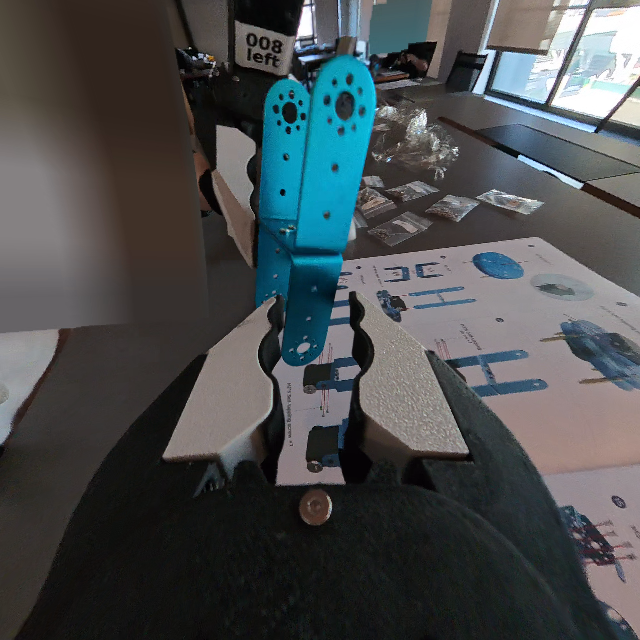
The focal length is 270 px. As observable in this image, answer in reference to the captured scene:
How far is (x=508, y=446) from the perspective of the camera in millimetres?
64

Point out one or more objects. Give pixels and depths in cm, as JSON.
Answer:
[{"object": "bracket", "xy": [332, 156], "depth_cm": 10.0}, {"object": "booklet", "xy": [519, 346], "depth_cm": 18.1}, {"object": "dark table", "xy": [571, 225], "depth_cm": 28.6}]

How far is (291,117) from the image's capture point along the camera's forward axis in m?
0.124

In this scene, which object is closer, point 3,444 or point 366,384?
point 366,384

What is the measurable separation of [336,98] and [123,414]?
217 mm

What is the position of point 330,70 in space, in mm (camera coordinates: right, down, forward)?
(3, -81, 87)

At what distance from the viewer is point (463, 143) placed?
47.2cm

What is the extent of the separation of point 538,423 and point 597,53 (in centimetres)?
471.3

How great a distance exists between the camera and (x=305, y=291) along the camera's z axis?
128mm

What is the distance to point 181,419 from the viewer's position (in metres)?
0.071

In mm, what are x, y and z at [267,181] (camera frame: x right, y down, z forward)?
(-27, -71, 138)

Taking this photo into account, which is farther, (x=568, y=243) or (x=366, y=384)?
(x=568, y=243)

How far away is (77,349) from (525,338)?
0.347 metres

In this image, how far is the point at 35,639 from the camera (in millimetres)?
39

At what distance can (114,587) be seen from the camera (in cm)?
4.1

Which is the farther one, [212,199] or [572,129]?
[572,129]

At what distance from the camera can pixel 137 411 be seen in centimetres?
18.4
